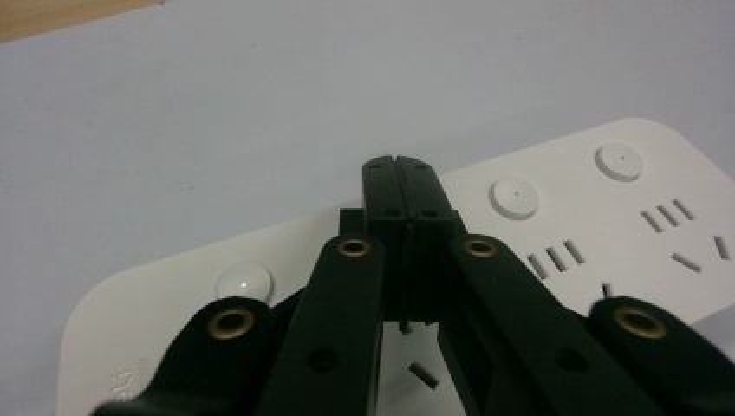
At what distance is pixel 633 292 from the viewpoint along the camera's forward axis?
10.2cm

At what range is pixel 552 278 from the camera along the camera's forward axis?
0.340ft

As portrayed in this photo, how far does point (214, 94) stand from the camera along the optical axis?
186 millimetres

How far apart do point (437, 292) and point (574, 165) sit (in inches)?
3.00

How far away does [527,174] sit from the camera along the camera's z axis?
0.403 feet

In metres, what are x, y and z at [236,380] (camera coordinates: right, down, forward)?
(-0.017, 0.023, 0.050)

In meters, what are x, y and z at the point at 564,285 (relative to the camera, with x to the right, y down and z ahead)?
(0.054, 0.021, 0.102)

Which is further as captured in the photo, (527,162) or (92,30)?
(92,30)

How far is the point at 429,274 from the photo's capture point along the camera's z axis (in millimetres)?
83

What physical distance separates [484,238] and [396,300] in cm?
2.4

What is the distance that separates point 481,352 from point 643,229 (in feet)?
0.271

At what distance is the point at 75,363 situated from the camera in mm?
90

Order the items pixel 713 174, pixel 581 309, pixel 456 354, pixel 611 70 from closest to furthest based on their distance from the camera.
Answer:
pixel 456 354, pixel 581 309, pixel 713 174, pixel 611 70

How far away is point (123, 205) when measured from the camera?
151 millimetres

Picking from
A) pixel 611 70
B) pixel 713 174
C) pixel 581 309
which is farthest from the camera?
pixel 611 70

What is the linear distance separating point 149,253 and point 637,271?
6.35 inches

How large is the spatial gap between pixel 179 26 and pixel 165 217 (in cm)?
13.1

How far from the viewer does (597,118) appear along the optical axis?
182 mm

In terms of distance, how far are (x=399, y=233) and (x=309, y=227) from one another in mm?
39

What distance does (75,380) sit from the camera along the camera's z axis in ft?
0.288

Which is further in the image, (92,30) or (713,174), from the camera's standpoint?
(92,30)

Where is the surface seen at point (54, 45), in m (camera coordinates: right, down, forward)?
(-0.172, -0.089, 0.206)
